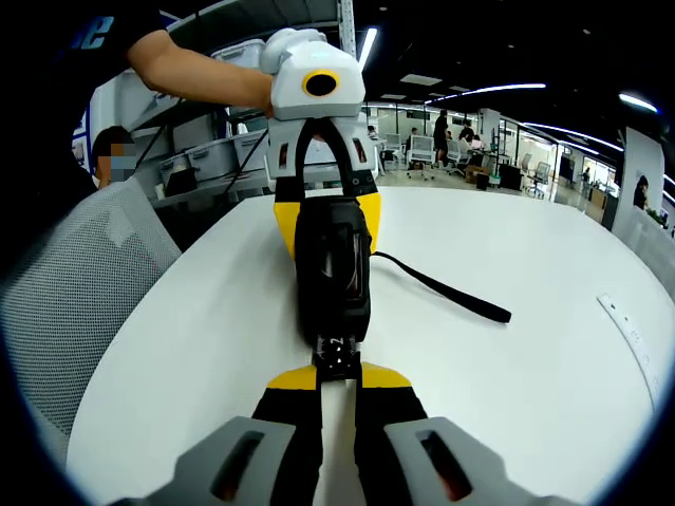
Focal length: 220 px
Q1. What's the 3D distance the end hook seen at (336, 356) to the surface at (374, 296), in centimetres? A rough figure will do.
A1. Around 8 cm

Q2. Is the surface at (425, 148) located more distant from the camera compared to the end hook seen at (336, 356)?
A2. Yes

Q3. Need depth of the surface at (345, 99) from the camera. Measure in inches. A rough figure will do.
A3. Around 6 in

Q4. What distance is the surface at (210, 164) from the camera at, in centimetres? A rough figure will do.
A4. Around 113 cm

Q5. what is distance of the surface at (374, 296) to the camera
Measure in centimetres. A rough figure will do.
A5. Around 19 cm

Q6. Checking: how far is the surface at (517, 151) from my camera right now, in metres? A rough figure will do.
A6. Around 3.87 m

